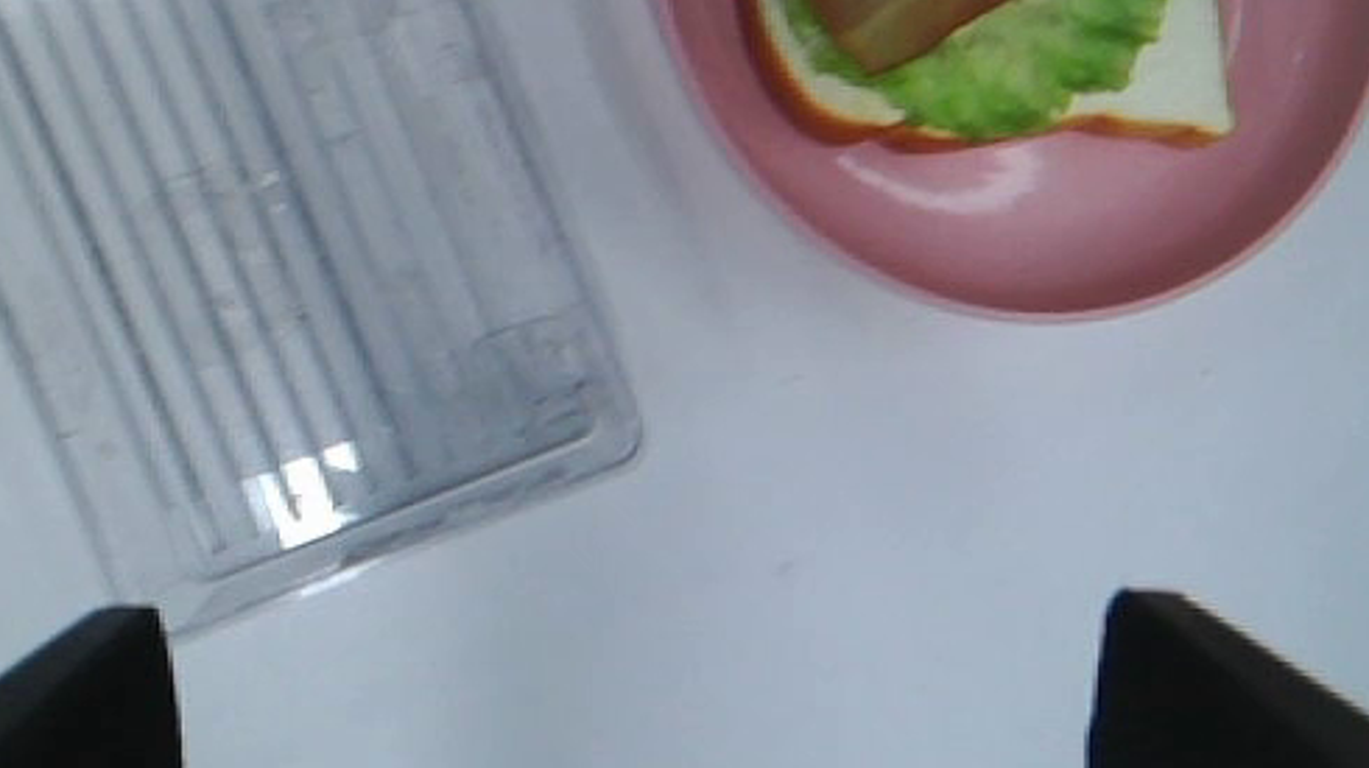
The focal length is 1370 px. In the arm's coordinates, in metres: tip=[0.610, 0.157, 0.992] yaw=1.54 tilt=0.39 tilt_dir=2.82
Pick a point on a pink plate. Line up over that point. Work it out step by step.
Pink plate: at (1063, 224)
Going straight down, the gripper lands at: (501, 451)
Offset right in the image ≈ 0.159 m
Offset up in the image ≈ 0.066 m
Image right, in the arm's axes = (cos(yaw), sin(yaw)) = (cos(1.54), sin(1.54)) = (0.031, 1.000)
Image up, in the arm's axes = (-sin(yaw), cos(yaw)) = (-1.000, 0.031)
Move = offset right · image right + offset up · image up = 0.159 · (0.031, 1.000) + 0.066 · (-1.000, 0.031) = (-0.061, 0.161) m
Target = tip + move = (0.610, 0.157) + (-0.061, 0.161) = (0.549, 0.318) m
Length of the move = √((-0.061)² + 0.161²) = 0.172 m
Lined up already (within 0.02 m)? 0.172 ≥ 0.02, so no
